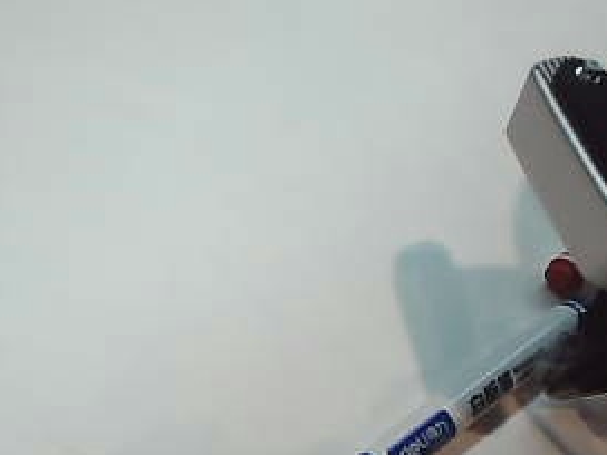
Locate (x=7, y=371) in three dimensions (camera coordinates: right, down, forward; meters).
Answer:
(-0.108, 0.053, 0.363)

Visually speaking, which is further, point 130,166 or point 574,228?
point 130,166

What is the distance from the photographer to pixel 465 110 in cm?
47.9

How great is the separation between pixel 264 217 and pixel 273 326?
0.052 m

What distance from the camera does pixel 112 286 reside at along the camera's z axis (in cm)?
39.2

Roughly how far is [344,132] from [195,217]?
0.084 metres

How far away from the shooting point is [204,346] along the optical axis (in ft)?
1.262

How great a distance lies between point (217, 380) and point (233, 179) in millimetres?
96

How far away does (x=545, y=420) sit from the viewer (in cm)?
39.2

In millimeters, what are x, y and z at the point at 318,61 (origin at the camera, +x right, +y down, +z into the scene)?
(7, -79, 483)

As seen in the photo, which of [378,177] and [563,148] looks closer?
[563,148]

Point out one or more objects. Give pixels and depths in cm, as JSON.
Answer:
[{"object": "blue marker", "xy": [409, 444], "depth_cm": 36.1}]

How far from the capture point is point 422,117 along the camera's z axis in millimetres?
472

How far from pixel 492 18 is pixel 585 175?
0.256m

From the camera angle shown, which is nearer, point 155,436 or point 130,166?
point 155,436

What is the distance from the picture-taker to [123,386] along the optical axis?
369 mm

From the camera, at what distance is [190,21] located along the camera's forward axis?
0.484 metres

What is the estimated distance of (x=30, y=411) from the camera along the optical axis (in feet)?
1.170
